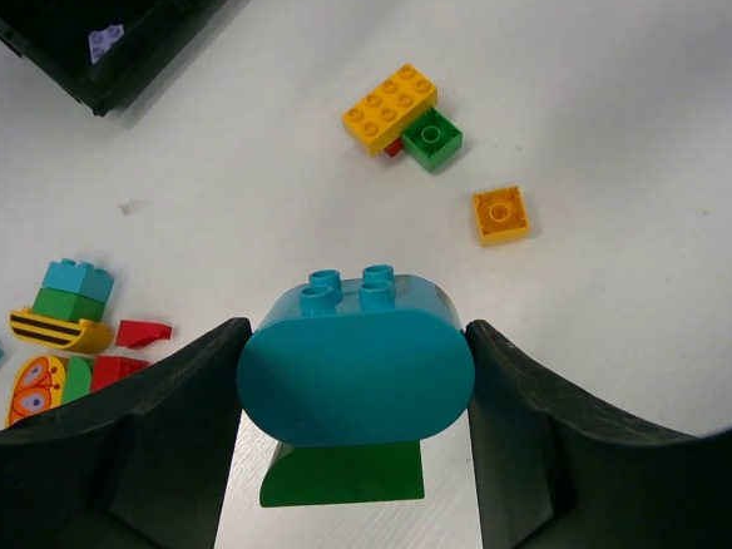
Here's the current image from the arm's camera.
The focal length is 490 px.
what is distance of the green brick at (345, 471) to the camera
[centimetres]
Maybe 13.3cm.
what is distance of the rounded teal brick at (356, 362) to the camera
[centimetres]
Maybe 12.3cm.
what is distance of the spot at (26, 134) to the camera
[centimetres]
Maybe 42.8cm.
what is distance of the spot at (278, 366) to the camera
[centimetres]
Maybe 12.4cm.
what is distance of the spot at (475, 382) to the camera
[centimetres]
Maybe 12.3cm.
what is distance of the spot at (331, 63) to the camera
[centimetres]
Maybe 40.1cm.
